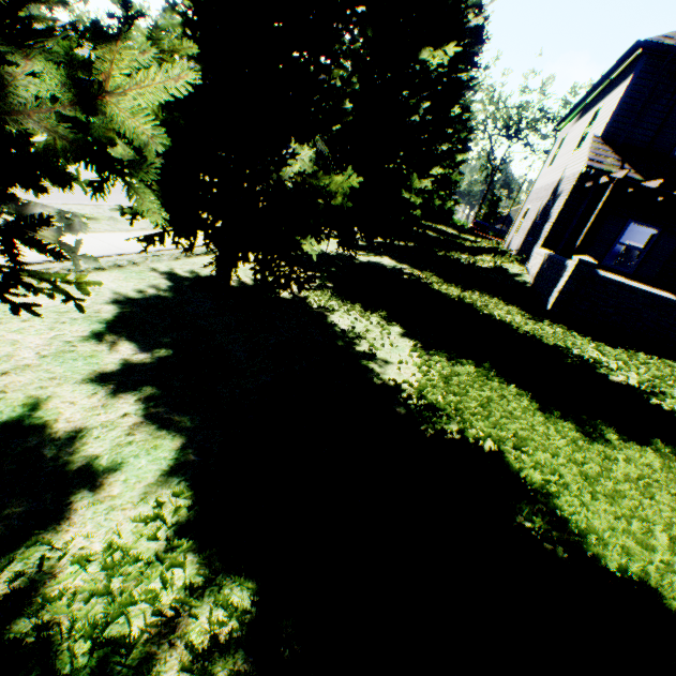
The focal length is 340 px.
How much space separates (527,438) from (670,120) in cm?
1295

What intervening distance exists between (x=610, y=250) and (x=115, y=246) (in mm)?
14786

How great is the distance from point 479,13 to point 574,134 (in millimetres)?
7852

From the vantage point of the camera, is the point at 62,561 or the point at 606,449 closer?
the point at 62,561

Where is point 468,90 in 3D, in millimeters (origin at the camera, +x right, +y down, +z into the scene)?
(6980, -13226, 18232)

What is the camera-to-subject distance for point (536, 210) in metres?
16.2

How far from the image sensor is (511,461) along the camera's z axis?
3.35 metres

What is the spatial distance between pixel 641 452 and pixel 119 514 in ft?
16.8

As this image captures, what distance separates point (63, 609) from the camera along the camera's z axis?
1.81m

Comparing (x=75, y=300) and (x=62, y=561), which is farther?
(x=75, y=300)

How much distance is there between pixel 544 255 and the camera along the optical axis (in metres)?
11.2

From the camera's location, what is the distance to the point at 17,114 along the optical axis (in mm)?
1478

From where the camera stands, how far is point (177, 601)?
195 centimetres

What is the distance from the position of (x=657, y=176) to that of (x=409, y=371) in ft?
36.7

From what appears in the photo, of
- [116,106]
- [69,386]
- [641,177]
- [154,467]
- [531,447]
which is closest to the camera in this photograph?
[116,106]

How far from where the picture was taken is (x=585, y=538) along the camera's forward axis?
265cm

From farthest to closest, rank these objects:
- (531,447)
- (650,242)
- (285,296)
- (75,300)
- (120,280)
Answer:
(650,242) > (285,296) > (120,280) > (531,447) > (75,300)

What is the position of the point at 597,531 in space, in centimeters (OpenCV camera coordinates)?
(205, 153, 272)

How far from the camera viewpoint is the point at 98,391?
3.36 m

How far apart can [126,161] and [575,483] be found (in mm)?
6853

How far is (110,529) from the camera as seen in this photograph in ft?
7.41

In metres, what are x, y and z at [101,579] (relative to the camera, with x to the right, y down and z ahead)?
(-1.39, 1.41, 2.02)

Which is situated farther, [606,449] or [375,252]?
[375,252]
